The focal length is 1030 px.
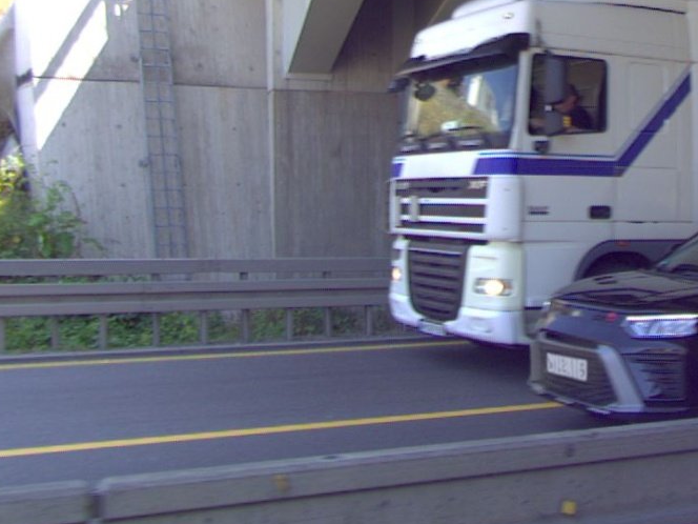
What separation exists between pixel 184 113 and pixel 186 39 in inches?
47.6

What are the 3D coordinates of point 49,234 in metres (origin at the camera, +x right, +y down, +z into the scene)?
(-4.12, -0.39, 15.39)

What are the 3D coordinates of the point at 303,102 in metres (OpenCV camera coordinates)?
(-0.72, -2.57, 17.57)

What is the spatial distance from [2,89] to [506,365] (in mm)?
10795

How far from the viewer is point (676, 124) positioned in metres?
9.66

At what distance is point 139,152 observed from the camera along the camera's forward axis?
55.4 ft

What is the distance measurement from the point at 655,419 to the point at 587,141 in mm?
2917

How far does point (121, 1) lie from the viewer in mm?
17197

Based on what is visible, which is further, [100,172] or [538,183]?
[100,172]

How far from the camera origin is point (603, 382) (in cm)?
677

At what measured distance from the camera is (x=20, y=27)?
16431 millimetres

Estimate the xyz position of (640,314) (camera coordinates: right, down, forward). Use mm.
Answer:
(1951, 337, 6712)

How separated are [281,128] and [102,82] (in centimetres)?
284

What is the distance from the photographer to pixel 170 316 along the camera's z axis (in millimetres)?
14074

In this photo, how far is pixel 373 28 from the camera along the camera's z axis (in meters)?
18.0

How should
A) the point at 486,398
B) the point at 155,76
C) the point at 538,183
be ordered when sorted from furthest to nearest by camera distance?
the point at 155,76 → the point at 538,183 → the point at 486,398

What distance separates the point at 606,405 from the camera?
24.9 ft

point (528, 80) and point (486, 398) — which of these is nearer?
point (486, 398)

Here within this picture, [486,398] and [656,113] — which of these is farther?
[656,113]

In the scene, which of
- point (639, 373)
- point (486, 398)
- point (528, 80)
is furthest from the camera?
point (528, 80)

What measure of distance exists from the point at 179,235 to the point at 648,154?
9.33 meters

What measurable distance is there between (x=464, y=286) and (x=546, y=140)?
197 cm

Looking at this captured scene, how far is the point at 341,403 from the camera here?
314 inches
